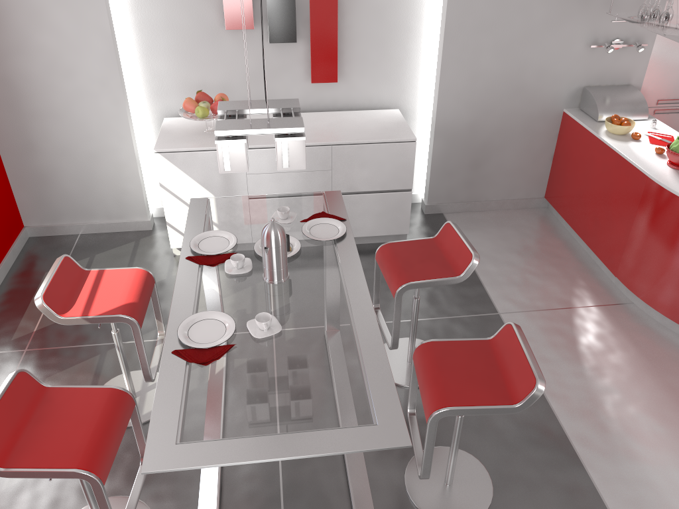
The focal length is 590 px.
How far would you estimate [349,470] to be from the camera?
2.82 m

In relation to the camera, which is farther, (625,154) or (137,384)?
(625,154)

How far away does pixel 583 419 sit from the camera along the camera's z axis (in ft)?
10.3

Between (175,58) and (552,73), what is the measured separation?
2830 millimetres

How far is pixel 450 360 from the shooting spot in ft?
8.07

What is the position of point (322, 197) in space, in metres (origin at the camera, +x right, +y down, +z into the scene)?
(-0.09, -0.30, 3.12)

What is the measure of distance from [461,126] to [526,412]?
7.75 feet

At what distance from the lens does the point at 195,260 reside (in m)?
2.61

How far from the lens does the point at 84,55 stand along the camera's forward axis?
4.00m

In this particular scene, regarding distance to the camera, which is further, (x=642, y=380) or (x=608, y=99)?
(x=608, y=99)

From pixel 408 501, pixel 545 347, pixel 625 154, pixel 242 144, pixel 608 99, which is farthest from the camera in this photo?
pixel 608 99

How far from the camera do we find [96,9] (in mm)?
3854

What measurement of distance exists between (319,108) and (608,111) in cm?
218

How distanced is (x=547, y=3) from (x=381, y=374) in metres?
3.37

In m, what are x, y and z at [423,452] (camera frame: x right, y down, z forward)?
(0.34, 0.80, 2.38)

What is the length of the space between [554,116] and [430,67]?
1.07 m

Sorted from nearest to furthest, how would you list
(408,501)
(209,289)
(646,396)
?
(209,289) < (408,501) < (646,396)

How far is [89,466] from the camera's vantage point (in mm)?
2026

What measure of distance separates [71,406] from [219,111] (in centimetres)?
125

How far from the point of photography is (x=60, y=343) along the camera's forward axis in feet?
11.9

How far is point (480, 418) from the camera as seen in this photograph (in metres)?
3.15

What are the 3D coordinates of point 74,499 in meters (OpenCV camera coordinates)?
(-1.23, 1.14, 2.73)
